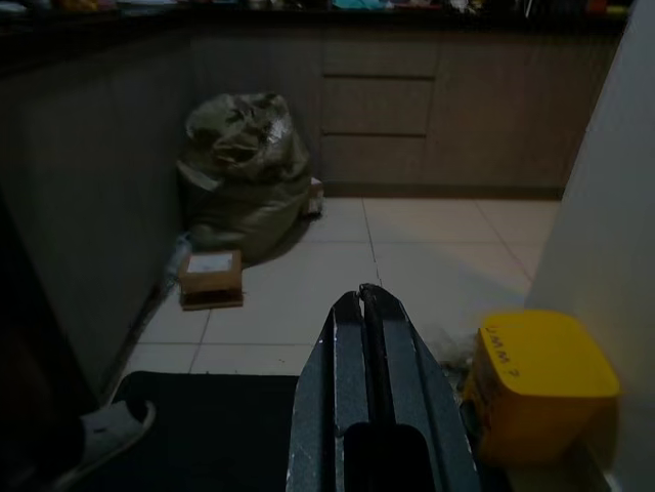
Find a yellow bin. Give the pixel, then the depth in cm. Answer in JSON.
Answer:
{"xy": [537, 380], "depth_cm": 79.2}

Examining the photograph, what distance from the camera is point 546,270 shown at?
103.9 centimetres

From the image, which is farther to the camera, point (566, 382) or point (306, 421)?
point (566, 382)

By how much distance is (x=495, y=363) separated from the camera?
83.5 centimetres

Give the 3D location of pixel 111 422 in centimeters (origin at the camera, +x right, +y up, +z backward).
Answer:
(-49.4, -41.7, -94.2)

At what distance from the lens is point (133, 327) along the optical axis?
119.1 centimetres

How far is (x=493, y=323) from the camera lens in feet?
3.016

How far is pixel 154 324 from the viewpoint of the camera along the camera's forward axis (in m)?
1.287

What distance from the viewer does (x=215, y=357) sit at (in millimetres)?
1176

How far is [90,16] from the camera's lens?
95.8 cm

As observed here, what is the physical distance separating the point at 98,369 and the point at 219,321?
0.379m

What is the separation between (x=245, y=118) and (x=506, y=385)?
1.104 meters

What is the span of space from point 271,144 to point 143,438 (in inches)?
37.34

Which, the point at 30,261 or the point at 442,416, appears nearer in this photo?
the point at 442,416

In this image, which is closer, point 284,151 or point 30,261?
point 30,261

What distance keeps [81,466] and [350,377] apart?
1.074m

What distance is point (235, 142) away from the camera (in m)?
1.339

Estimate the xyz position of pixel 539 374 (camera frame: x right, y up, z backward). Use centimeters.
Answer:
(41.3, -26.1, -80.2)
